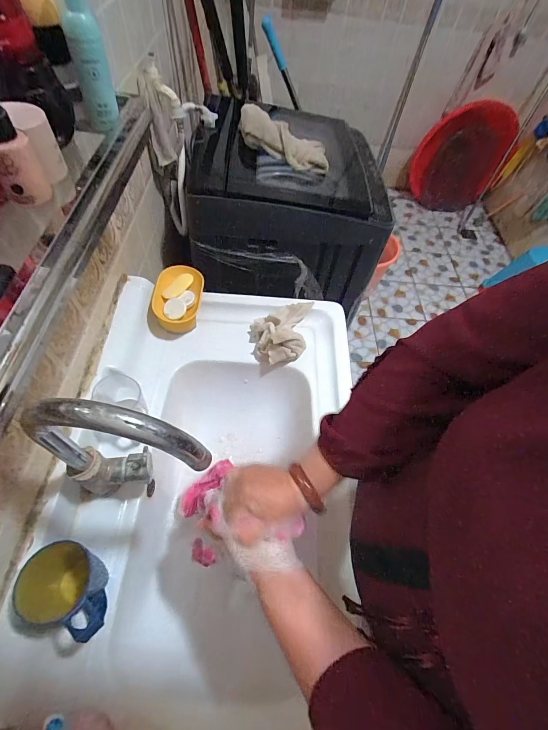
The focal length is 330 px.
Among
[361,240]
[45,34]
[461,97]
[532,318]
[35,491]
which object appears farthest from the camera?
[461,97]

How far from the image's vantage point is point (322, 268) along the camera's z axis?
35.89 inches

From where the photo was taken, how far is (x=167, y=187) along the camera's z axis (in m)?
0.915

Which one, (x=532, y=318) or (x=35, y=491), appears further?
(x=35, y=491)

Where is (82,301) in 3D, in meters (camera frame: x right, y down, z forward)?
(-0.315, -0.104, 0.528)

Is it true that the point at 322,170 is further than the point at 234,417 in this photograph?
Yes

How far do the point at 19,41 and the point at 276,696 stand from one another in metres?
0.761

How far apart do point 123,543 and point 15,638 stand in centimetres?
14.2

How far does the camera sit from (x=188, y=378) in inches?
26.40

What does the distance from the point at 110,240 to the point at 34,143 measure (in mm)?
350

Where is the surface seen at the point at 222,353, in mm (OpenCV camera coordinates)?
(-109, -25, 686)

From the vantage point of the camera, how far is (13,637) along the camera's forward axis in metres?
0.384

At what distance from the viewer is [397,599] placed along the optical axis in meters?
0.320

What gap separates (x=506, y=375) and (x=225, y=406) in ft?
1.685

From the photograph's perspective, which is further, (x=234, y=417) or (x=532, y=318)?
(x=234, y=417)

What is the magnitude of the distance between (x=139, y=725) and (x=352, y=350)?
1548mm

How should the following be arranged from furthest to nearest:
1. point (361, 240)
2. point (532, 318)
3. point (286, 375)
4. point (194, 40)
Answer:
point (194, 40), point (361, 240), point (286, 375), point (532, 318)

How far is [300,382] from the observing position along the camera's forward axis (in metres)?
0.703

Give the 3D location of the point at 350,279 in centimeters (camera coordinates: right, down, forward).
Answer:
(21.8, -24.8, 94.5)

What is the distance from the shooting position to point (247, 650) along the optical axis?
1.519 ft

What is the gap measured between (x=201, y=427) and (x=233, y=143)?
2.822 ft

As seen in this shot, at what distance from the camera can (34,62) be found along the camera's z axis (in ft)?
1.012

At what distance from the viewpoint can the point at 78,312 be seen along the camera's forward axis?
0.517 m
